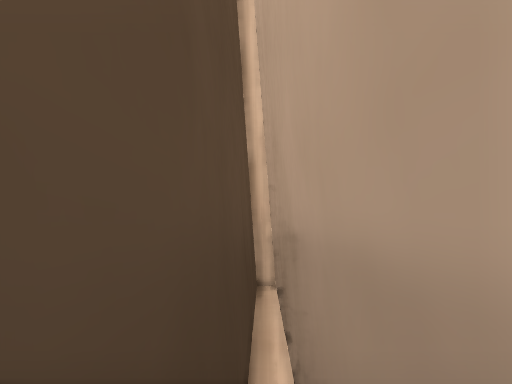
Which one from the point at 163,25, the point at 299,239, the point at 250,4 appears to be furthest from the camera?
the point at 250,4

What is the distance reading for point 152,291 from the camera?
6.82 inches

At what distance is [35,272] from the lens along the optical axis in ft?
0.285

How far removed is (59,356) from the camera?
0.094 metres

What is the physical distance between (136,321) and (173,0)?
0.247m

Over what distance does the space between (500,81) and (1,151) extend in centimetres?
10.2

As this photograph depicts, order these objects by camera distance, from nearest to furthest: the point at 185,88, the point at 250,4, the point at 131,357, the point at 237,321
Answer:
the point at 131,357, the point at 185,88, the point at 237,321, the point at 250,4

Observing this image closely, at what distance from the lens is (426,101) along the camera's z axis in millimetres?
79

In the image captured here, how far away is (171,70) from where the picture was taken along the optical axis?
0.249 m

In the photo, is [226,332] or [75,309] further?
[226,332]

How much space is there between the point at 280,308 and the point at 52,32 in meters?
1.281

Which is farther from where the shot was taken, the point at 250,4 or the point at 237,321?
the point at 250,4

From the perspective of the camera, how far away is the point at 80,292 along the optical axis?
107 mm

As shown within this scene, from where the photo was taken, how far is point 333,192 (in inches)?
7.39

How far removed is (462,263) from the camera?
0.227 feet

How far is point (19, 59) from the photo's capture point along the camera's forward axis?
0.087 m

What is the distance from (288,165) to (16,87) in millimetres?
394

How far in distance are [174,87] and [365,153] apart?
17.7 centimetres

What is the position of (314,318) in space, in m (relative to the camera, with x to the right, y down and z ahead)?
(0.054, 0.116, 0.309)

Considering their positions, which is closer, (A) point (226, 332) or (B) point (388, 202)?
(B) point (388, 202)

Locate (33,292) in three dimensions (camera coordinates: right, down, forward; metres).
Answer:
(-0.057, 0.026, 0.086)

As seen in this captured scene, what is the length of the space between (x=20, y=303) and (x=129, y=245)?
0.068 m

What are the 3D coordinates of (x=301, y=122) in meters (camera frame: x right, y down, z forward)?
(0.040, -0.062, 0.299)
